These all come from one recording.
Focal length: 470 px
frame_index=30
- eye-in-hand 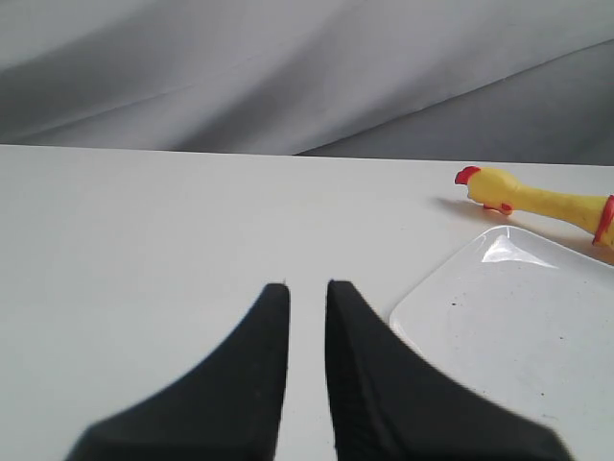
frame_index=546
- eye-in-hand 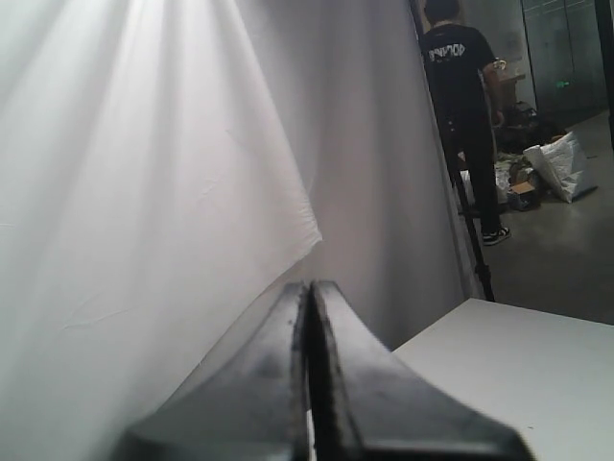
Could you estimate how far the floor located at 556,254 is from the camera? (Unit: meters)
about 2.306 m

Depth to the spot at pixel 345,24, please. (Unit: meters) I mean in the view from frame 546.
about 1.011 m

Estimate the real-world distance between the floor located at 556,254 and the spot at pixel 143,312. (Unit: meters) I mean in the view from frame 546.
about 2.121 m

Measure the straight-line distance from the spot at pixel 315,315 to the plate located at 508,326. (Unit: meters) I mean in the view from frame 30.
about 0.157 m

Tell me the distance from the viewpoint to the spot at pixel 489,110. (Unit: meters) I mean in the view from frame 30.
about 0.839 m

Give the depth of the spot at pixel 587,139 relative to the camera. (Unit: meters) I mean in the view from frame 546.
about 3.548 m

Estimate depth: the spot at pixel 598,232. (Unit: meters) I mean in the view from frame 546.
about 2.422 m

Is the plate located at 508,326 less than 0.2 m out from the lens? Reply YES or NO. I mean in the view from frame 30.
NO

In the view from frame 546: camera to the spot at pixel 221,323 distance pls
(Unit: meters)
about 0.873 m

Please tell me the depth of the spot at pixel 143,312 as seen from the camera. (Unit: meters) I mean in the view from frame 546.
about 0.796 m

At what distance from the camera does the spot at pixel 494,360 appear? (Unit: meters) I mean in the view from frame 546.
about 0.741 m

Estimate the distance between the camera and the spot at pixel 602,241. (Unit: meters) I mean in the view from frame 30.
about 0.450 m

